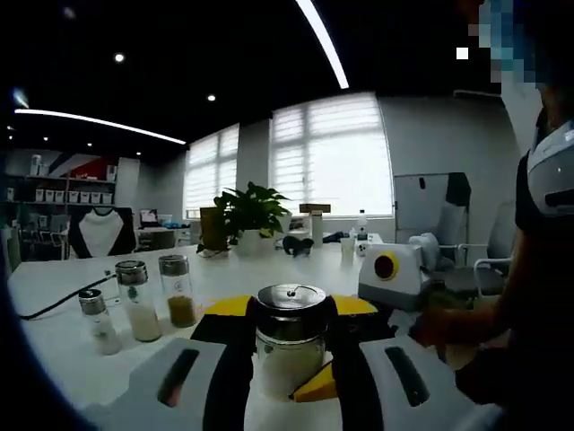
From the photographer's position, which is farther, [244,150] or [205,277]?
[244,150]

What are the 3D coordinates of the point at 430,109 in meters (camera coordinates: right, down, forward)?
(1.814, -1.358, 1.699)

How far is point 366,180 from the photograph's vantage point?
2.19m

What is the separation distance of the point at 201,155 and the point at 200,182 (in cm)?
60.5

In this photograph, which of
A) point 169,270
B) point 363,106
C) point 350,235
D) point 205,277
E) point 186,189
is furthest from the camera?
point 186,189

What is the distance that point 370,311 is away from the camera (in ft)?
0.26

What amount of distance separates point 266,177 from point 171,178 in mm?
2983

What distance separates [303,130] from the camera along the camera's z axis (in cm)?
256.7

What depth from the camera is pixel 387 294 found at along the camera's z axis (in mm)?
156

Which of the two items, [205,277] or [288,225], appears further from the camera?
[288,225]

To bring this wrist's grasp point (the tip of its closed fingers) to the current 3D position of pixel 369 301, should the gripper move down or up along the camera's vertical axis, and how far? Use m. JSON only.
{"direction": "down", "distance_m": 0.044}

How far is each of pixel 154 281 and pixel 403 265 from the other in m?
0.61

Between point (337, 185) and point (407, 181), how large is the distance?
2.971 feet

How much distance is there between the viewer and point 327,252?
93.5 centimetres

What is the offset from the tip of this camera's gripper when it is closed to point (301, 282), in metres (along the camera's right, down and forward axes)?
(0.028, 0.147, 0.393)

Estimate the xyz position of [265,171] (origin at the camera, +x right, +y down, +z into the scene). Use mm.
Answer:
(-408, -626, 2783)

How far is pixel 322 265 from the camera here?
2.303 ft

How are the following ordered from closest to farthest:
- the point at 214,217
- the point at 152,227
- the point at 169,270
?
the point at 169,270 < the point at 214,217 < the point at 152,227

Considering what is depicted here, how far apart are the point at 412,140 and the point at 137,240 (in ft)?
16.99

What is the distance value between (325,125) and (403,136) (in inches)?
42.92

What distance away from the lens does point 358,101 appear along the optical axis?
2209mm

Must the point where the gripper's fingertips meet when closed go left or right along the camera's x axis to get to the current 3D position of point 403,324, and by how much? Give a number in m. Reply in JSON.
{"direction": "right", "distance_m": 0.099}

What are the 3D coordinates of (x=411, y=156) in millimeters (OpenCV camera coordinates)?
(1428, -685, 1881)

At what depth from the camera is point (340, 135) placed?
233.5 cm

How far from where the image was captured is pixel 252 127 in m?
2.93

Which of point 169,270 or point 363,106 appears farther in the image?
point 363,106

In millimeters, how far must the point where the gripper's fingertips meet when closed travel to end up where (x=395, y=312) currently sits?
111
